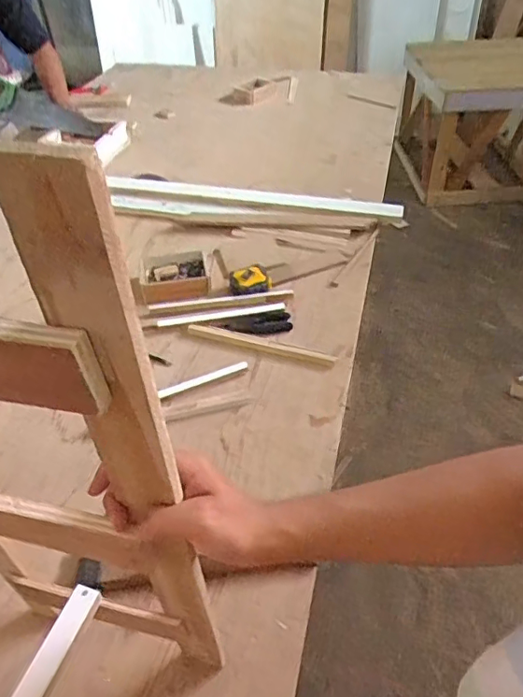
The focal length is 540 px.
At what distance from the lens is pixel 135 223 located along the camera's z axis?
1.321m

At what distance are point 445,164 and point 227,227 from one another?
1.812 m

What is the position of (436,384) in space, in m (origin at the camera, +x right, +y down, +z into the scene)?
(0.588, 0.121, 1.801)

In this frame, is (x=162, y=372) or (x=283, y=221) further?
(x=283, y=221)

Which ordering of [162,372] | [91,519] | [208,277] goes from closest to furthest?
[91,519], [162,372], [208,277]

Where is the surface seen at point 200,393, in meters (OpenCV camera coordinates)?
(-0.102, 0.076, 0.895)

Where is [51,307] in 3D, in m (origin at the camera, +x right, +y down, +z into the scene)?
(-0.105, -0.020, 0.268)

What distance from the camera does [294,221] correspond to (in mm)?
1275

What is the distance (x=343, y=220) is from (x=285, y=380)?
51.2 cm

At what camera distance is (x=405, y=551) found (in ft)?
1.302

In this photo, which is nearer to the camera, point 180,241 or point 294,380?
point 294,380

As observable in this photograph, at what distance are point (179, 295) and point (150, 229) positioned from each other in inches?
11.80

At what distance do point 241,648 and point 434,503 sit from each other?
1.240 feet

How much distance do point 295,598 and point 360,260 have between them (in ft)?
2.473

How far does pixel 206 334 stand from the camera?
3.322 feet

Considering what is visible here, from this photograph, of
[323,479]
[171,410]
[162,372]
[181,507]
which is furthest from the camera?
[162,372]

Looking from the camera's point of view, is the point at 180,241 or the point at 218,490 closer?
the point at 218,490

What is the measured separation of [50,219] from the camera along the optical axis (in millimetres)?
232

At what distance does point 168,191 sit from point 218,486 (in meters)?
1.133

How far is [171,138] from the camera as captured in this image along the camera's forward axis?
172.1 cm

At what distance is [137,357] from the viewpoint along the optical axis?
27.7 centimetres

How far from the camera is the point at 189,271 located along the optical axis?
115.0 centimetres

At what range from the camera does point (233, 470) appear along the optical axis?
2.680 ft
